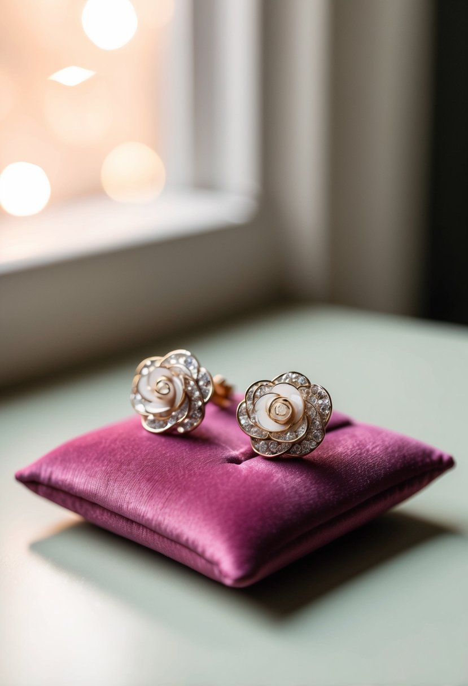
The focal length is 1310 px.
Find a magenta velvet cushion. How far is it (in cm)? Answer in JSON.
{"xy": [232, 489], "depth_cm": 26.6}
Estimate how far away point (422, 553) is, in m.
0.280
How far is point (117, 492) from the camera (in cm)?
27.6
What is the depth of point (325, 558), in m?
0.276
